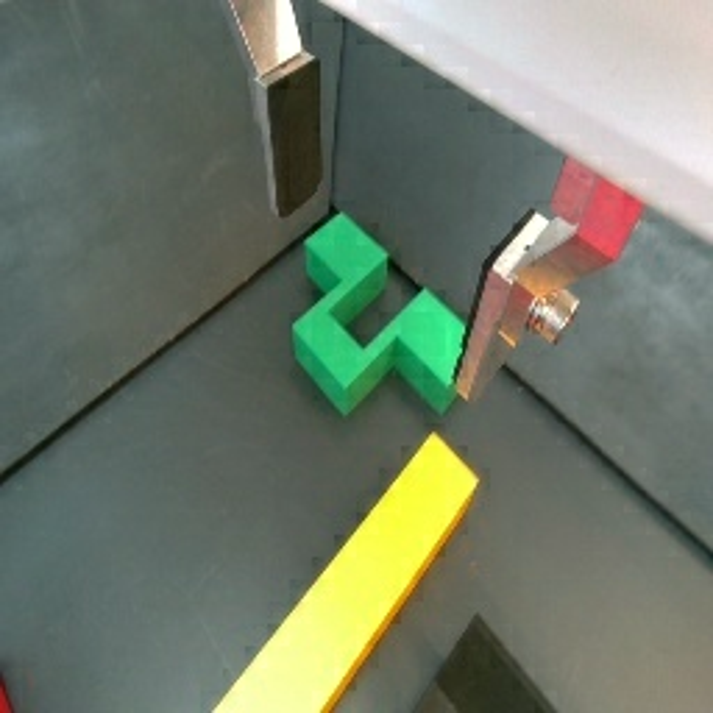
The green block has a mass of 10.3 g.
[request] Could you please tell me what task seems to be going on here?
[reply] Picking up blocks with a gripper
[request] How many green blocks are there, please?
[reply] One green block
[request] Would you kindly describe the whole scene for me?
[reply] A gripper with two fingers reaches into a corner where dark grey walls meet a dark grey floor. A green angular block sits near the corner, and a long yellow bar lies in front of it. A bit of something red shows at the lower left edge, and a dark piece is at the bottom.
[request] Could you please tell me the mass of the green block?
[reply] The green block has a mass of 10.3 g.
[request] Can you estimate how far the spot at pixel (193, 260) is from the bar @ (363, 600)? Use a full sentence.
[reply] The spot at pixel (193, 260) lies at a distance from the bar @ (363, 600) of about 0.244m.
